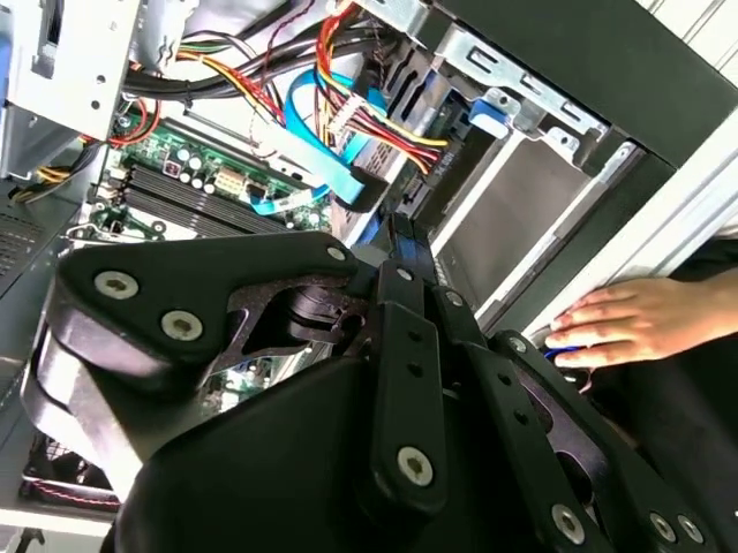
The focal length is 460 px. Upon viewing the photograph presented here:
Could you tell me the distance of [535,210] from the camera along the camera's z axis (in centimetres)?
26.4

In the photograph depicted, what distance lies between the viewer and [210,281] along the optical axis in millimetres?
84

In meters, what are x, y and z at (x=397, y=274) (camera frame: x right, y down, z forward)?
(0.008, 0.000, 0.127)

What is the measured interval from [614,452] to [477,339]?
0.124 feet

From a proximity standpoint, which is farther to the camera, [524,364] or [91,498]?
[91,498]

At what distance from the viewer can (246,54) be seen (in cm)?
28.4

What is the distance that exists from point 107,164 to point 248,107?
109mm

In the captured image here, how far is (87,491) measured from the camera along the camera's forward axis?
316 millimetres

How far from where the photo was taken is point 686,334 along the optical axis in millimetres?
437

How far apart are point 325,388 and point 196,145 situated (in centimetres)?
29.5

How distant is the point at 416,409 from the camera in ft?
0.248

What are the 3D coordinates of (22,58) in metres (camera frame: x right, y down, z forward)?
(-0.121, -0.076, 0.158)

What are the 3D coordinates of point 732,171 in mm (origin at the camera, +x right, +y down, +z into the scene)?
(325, -92, 401)

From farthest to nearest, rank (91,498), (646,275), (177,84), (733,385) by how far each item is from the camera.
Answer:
(733,385), (646,275), (91,498), (177,84)

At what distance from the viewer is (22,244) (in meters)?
0.298

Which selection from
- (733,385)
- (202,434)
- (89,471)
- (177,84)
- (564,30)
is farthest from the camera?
(733,385)

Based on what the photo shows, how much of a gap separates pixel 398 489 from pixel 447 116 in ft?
0.568

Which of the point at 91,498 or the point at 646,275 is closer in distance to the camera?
the point at 91,498

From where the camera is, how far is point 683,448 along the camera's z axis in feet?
1.936

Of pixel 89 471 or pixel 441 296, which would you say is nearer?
pixel 441 296

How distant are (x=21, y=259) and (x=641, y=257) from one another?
52.1 cm

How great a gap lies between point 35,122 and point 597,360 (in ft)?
1.541

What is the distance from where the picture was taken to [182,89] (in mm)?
265
